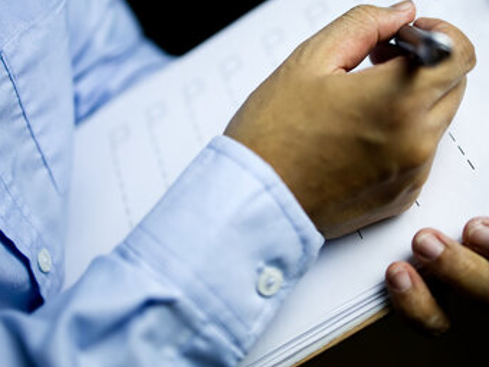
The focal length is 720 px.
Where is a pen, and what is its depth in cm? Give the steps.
Location: (423, 45)
Edge pixels: (396, 35), (450, 52)
Size in the image = sqrt((450 - 396)^2 + (52 - 35)^2) = 57 px
Actual size ≈ 2.9 cm
Depth = focal length * actual size / size in the image = 720 * 2.9 / 57 = 36.6 cm
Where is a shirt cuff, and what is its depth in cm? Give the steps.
Location: (230, 238)
Edge pixels: (202, 151), (259, 333)
Size in the image = sqrt((259 - 202)^2 + (333 - 151)^2) = 191 px
Actual size ≈ 10.5 cm
Depth = focal length * actual size / size in the image = 720 * 10.5 / 191 = 39.6 cm
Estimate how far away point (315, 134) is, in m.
0.41
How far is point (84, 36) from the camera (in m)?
0.64
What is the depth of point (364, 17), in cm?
42.9
